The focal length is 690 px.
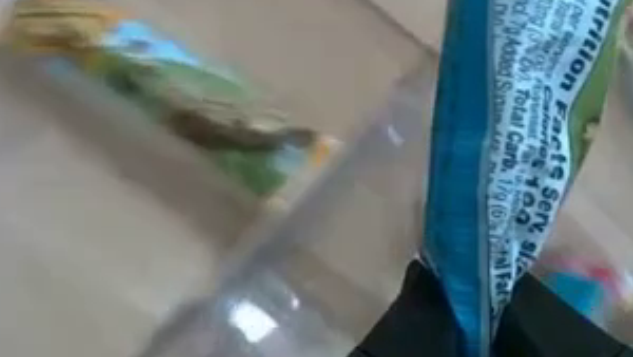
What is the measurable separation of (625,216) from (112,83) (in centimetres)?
19.9

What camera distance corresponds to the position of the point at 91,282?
0.268 m

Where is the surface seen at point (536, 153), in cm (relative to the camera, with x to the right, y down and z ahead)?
(2.8, -0.3, 8.5)

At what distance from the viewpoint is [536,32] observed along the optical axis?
0.084 m

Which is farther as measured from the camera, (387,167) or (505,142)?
(387,167)

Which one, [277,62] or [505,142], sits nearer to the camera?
[505,142]

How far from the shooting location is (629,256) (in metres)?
0.264

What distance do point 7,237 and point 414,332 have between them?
22.7 cm

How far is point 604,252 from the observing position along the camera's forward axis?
0.264m

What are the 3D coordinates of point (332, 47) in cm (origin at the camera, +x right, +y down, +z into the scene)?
(0.7, -5.0, 26.6)

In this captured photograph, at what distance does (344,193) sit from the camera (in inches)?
10.48

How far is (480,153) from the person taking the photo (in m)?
0.085

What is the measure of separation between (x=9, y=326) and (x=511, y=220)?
233 millimetres

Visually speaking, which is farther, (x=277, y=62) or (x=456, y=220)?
(x=277, y=62)

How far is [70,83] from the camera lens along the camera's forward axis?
26.8 centimetres

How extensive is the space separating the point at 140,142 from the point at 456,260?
200 millimetres

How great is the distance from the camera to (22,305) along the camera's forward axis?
10.58 inches
